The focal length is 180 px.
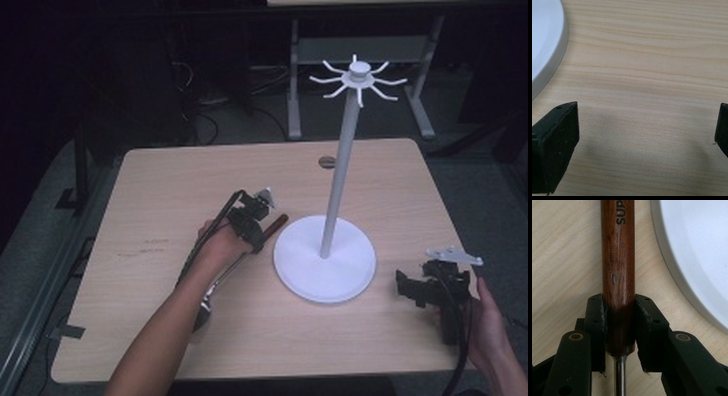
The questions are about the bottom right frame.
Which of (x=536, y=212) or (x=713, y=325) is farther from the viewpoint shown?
(x=713, y=325)

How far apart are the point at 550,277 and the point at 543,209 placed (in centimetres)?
4.0

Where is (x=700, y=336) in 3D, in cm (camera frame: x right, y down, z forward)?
(4.5, 2.5, 12.2)

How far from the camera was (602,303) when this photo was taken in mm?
84

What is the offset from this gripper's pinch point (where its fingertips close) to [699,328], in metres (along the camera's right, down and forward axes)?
(0.052, 0.012, 0.007)

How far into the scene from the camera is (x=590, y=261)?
0.104 meters

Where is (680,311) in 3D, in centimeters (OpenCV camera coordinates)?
(3.1, 0.8, 11.7)

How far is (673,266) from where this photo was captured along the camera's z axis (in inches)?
4.18

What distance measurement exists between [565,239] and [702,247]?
7.7 centimetres

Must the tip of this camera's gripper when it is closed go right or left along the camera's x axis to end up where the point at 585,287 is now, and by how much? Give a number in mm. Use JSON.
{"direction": "left", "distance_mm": 19}

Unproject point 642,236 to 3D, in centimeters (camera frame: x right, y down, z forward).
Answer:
(0.7, -3.7, 10.8)

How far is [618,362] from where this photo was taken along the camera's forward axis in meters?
0.087

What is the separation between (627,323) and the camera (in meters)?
0.086

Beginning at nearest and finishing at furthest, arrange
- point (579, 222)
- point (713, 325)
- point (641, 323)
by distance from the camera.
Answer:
point (641, 323)
point (579, 222)
point (713, 325)

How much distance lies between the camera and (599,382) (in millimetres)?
99

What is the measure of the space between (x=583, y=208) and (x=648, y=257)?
1.89 inches

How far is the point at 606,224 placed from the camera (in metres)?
0.080

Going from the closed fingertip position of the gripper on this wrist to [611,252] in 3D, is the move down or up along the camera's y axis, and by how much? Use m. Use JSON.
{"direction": "up", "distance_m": 0.028}

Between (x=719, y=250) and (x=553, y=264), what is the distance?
0.095 metres

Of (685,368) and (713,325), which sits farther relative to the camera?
(713,325)

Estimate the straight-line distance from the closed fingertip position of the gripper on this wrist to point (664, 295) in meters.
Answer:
0.030

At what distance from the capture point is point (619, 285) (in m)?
0.083

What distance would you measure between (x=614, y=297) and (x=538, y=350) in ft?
0.211

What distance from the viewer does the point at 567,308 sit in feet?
0.345

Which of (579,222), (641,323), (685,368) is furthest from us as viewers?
(579,222)

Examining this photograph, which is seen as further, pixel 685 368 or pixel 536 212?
pixel 536 212
